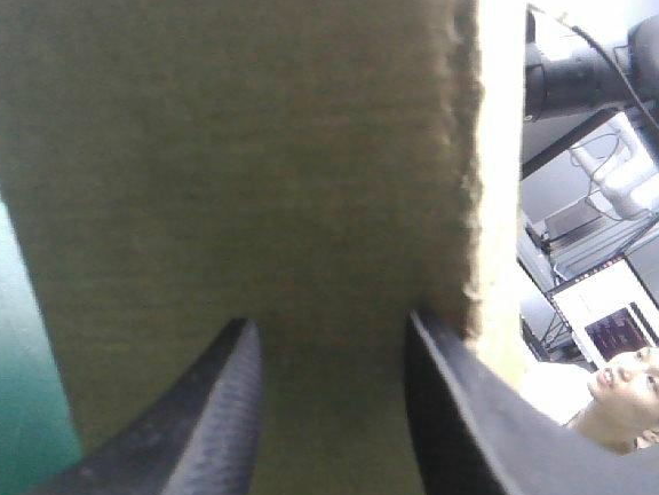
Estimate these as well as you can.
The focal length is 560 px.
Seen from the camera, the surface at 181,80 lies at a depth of 10.8 cm.
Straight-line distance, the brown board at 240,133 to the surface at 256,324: 3.9 cm.
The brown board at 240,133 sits 11.0 cm from the camera.
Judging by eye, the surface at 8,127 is 11.8 cm from the camera.
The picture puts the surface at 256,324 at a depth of 11.7 cm.
